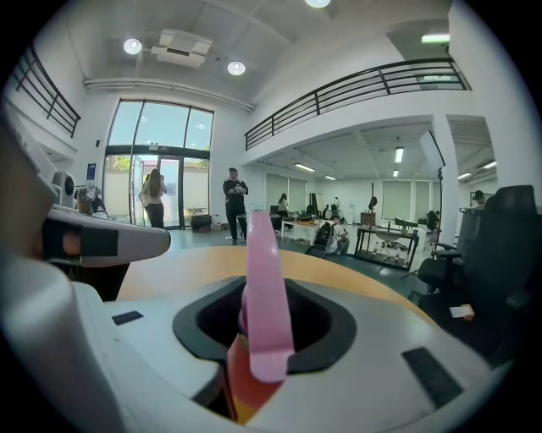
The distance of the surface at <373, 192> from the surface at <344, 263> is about 4.3 feet.
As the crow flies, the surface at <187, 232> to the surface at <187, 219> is 1.4 feet.
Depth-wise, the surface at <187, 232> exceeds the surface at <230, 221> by 1.8 feet.
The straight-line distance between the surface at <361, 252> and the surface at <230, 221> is 7.5 feet.
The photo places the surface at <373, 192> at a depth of 6.0 feet.
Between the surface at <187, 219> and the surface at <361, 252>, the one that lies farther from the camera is the surface at <187, 219>.
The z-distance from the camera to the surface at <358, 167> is 10.9 feet.
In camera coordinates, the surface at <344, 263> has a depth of 5.2 feet.
